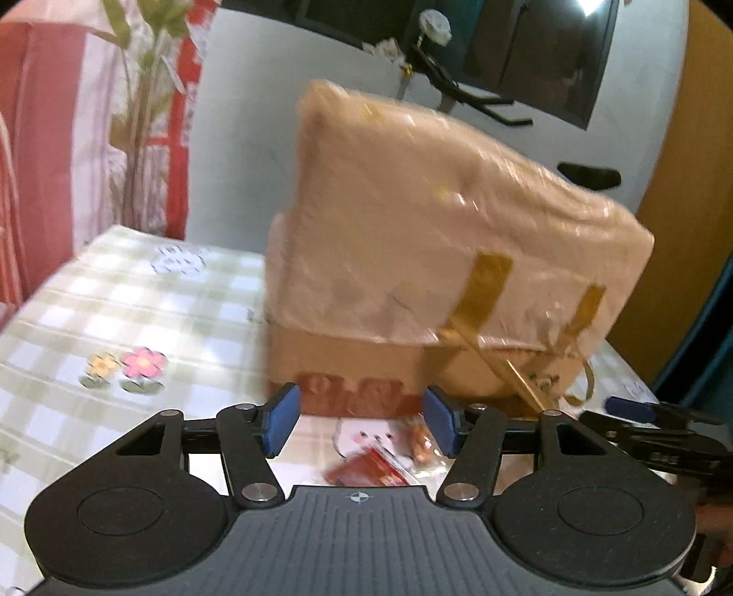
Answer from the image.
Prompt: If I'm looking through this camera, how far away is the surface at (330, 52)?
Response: 105.3 cm

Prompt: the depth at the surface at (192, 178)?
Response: 92.7 cm

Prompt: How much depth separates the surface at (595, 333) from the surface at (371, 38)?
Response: 99.4 cm

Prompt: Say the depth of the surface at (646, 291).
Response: 63.8 cm

